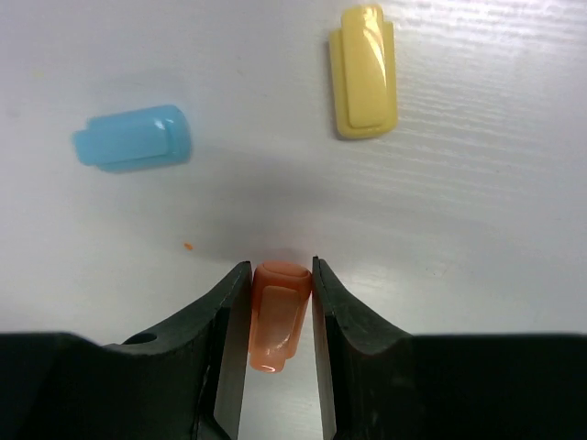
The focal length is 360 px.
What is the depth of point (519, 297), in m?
0.168
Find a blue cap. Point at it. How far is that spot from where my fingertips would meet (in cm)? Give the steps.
Where the fingertips would meet: pixel (282, 269), depth: about 14.9 cm
Blue cap: pixel (145, 137), depth: about 14.6 cm
Ahead = object depth - fingertip depth = 14.6 - 14.9 = -0.3 cm
Right of the fingertips: about -5.5 cm
Down from the fingertips: about -5.3 cm
Straight-line distance = sqrt(ahead^2 + right^2 + down^2) = sqrt((-0.3)^2 + (-5.5)^2 + (-5.3)^2) = 7.6 cm
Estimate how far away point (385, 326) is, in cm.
8.2
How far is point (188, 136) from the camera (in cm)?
15.2
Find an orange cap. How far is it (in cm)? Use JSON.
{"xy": [282, 284], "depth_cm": 13.4}
